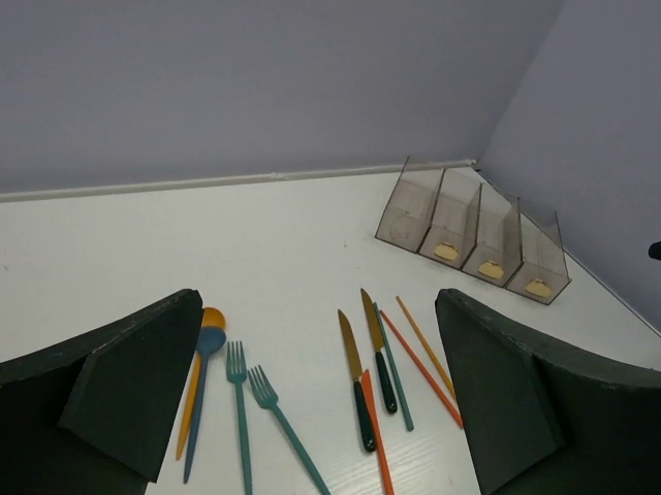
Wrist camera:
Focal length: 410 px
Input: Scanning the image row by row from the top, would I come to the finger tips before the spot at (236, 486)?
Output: Yes.
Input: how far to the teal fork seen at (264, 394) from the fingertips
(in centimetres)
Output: The fingertips are 34.4 cm from the teal fork seen at (264, 394).
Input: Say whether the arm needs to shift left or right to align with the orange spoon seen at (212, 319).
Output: Left, no doubt.
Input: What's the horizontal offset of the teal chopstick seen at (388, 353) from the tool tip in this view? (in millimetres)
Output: Around 79 mm right.
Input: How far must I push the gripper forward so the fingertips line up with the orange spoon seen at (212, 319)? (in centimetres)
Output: 17.1 cm.
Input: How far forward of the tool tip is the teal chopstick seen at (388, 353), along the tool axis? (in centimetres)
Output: About 15.1 cm, forward only.
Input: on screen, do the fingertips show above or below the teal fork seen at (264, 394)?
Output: In the picture, the fingertips are above the teal fork seen at (264, 394).
